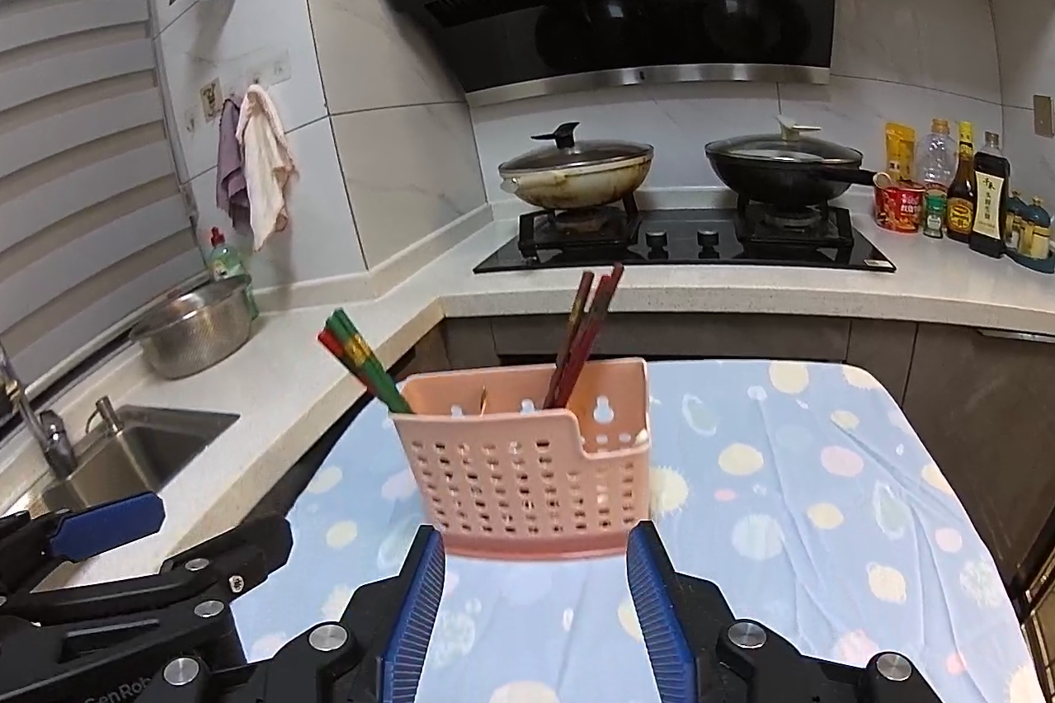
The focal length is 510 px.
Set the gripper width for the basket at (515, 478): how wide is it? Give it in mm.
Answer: 179
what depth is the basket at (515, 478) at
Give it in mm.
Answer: 370
